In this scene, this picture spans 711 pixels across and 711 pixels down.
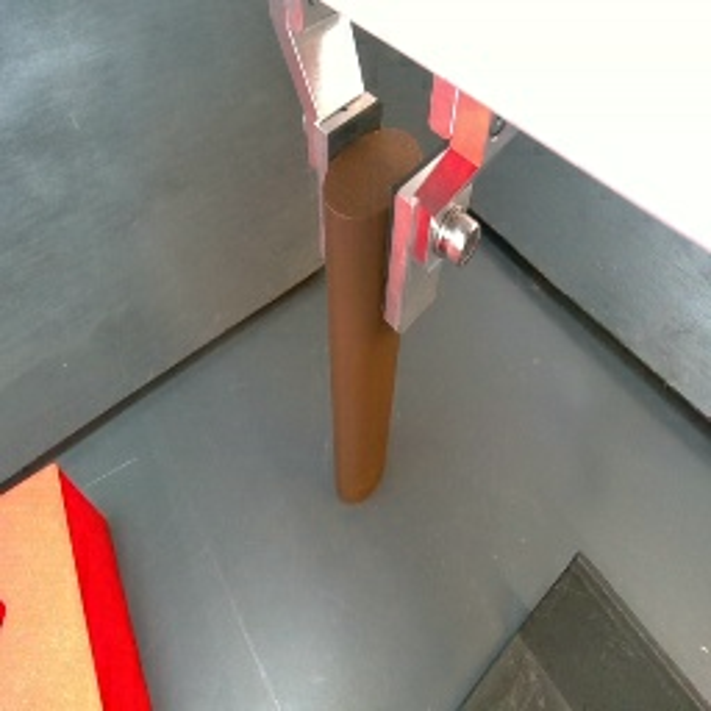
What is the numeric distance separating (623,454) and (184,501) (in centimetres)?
24.6

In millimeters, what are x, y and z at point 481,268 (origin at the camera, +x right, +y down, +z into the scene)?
(98, -49, 315)

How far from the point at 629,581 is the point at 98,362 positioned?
298 mm

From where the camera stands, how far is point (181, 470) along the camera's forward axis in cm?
24.7

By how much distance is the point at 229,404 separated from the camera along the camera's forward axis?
0.267 m

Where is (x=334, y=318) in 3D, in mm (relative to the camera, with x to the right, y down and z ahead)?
(-4, -11, 152)

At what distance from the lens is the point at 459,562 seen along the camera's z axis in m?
0.218

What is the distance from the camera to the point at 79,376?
0.817 feet

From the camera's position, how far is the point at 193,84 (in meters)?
0.266

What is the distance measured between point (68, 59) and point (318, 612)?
0.259 meters

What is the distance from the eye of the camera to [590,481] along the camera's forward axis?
0.236m

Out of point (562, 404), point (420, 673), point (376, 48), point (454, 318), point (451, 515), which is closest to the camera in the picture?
point (420, 673)

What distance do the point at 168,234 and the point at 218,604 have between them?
0.163 m

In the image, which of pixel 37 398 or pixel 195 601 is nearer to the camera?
pixel 195 601

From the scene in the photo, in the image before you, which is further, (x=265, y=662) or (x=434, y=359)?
(x=434, y=359)

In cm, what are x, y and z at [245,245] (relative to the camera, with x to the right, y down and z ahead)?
(-6.6, -5.5, 28.5)

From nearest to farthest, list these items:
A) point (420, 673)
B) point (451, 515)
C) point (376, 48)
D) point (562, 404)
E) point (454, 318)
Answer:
1. point (420, 673)
2. point (451, 515)
3. point (562, 404)
4. point (454, 318)
5. point (376, 48)

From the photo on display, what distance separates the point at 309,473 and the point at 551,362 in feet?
0.526

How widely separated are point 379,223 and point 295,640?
0.508 feet

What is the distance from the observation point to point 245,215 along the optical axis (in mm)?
284

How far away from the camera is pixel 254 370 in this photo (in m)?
0.278

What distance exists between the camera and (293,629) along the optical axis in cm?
20.6

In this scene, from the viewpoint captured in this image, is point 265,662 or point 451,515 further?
point 451,515
